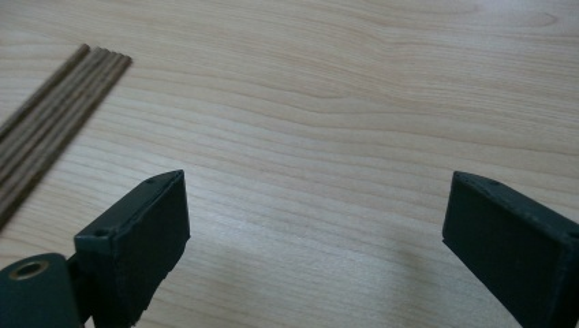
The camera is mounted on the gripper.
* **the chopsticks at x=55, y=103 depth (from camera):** 6.2 inches.
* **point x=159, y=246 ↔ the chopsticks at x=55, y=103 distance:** 5.4 inches.
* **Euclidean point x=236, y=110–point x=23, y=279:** 4.4 inches.
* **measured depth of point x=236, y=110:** 6.0 inches.
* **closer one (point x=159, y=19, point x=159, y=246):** Point x=159, y=246.
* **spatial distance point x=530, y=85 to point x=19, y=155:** 10.1 inches.
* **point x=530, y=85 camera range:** 5.9 inches.
